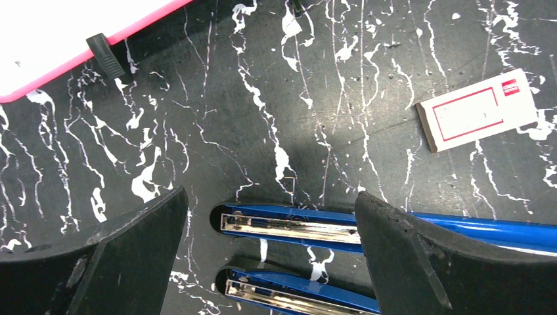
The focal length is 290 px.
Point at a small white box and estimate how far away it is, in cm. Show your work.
Position in the image: (488, 107)
Endpoints: (469, 86), (486, 136)
Apparent span = sqrt((486 - 469)**2 + (136 - 86)**2) = 53 px
Physical span ~ 3.8 cm
Depth = focal length * physical span / apparent span = 290 * 3.8 / 53 = 20.8 cm
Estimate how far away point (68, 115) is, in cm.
26.3
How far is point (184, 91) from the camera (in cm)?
24.4
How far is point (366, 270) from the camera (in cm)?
23.1
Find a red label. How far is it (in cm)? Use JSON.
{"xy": [511, 88], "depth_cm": 19.4}
